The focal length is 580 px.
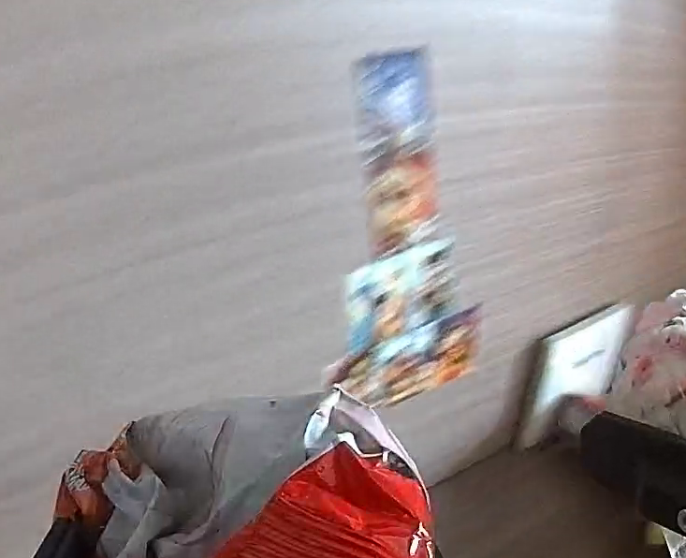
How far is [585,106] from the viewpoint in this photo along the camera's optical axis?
0.897 feet

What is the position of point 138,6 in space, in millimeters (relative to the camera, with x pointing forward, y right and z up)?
(152, -56, 85)

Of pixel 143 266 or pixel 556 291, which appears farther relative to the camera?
pixel 556 291

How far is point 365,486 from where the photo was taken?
3.26 inches

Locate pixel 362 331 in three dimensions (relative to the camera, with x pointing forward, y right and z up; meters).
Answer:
(0.257, 0.009, -0.023)

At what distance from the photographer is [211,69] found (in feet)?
0.569

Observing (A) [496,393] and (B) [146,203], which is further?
(A) [496,393]

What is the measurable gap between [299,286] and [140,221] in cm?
7.1

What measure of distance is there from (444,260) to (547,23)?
12.5 centimetres

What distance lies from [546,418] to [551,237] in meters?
0.136

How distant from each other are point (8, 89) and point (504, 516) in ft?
1.067

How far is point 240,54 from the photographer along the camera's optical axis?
176 millimetres

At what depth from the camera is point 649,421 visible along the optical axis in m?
0.135

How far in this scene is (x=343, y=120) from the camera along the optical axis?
20.7 cm

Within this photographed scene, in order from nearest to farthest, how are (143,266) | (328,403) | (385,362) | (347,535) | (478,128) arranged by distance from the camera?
(347,535), (328,403), (143,266), (478,128), (385,362)

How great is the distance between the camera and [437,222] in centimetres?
25.3

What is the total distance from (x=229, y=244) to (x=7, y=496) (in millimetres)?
137

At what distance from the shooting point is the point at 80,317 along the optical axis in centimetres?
18.3

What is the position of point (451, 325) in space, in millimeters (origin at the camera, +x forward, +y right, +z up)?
(289, 55, -22)

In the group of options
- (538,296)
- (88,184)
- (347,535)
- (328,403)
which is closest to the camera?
(347,535)

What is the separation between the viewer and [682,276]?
0.422 metres

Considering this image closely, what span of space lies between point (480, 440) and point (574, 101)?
0.214 meters

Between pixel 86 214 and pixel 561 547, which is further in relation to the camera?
pixel 561 547
